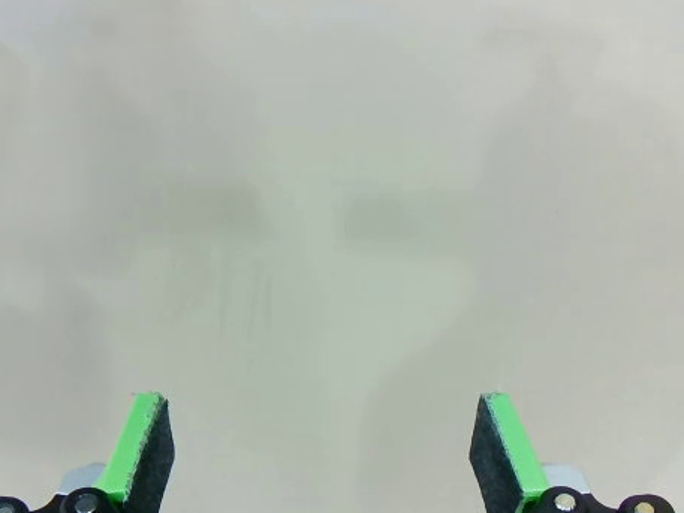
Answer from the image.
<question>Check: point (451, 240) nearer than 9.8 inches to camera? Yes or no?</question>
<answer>no</answer>
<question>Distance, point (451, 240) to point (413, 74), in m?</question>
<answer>0.107 metres</answer>
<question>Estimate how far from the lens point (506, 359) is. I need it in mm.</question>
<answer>312 millimetres</answer>
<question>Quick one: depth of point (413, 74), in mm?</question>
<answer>326 millimetres</answer>
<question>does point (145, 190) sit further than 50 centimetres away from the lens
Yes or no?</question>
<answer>no</answer>
